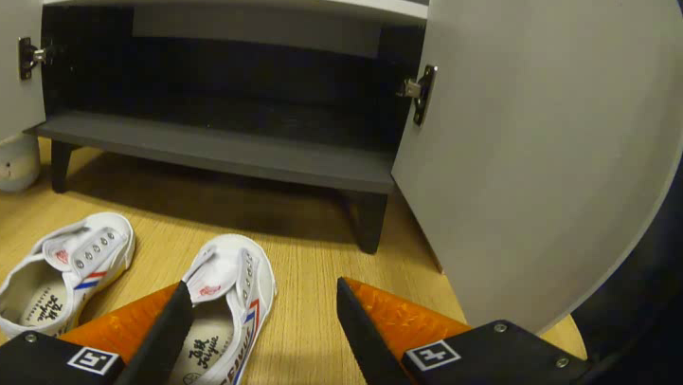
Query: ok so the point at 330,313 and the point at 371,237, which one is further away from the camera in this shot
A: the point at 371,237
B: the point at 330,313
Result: A
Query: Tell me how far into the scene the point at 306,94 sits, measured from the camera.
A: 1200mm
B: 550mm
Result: B
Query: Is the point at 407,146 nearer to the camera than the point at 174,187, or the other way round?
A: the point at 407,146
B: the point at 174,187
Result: A
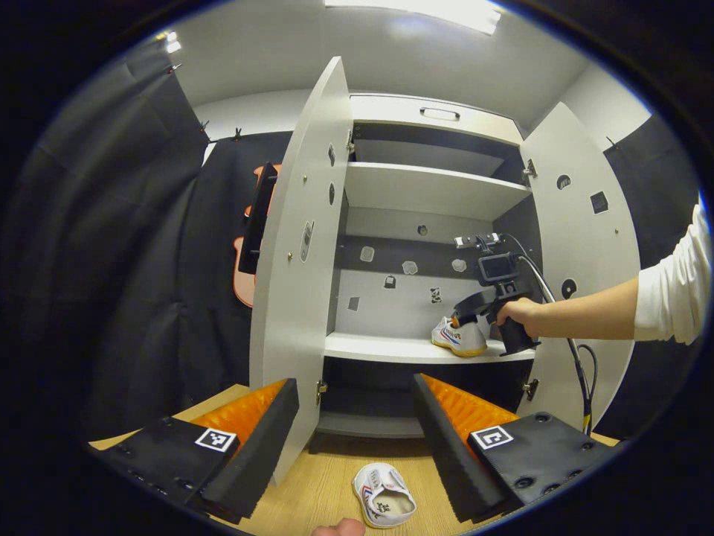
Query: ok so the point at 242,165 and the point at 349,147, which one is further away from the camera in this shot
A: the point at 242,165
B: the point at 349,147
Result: A
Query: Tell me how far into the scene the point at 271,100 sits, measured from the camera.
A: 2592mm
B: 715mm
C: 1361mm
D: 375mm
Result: C
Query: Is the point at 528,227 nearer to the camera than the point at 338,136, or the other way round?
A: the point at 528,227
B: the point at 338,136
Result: B
